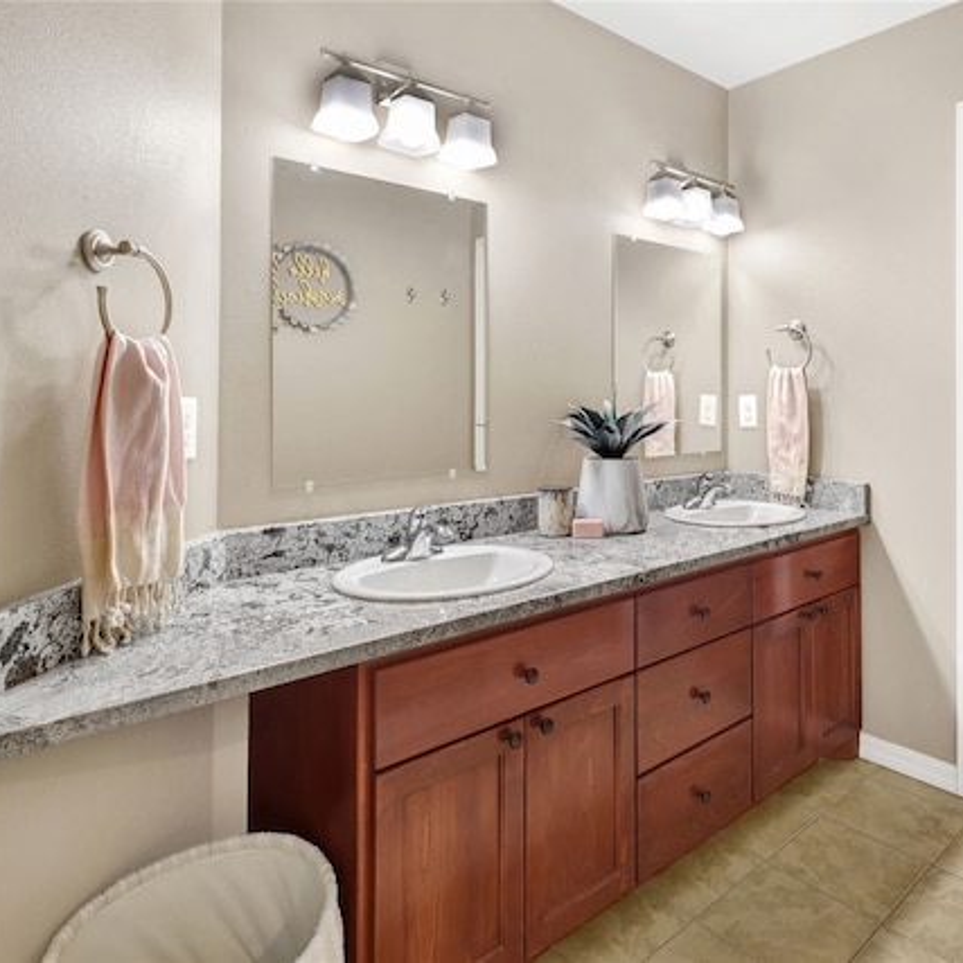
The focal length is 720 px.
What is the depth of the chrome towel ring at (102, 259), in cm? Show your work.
Edge pixels: (84, 231), (168, 334)
Actual size ≈ 20.4 cm
Size in the image = √((168 − 84)² + (334 − 231)²) = 133 px
Depth = focal length × actual size / size in the image = 720 × 20.4 / 133 = 110.4 cm
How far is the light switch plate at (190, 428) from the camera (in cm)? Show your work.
Edge pixels: (189, 396), (193, 460)
Actual size ≈ 12.7 cm
Size in the image = √((193 − 189)² + (460 − 396)²) = 64 px
Depth = focal length × actual size / size in the image = 720 × 12.7 / 64 = 142.9 cm
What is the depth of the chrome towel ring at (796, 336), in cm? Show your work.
Edge pixels: (779, 324), (810, 367)
Actual size ≈ 18.7 cm
Size in the image = √((810 − 779)² + (367 − 324)²) = 53 px
Depth = focal length × actual size / size in the image = 720 × 18.7 / 53 = 254.0 cm
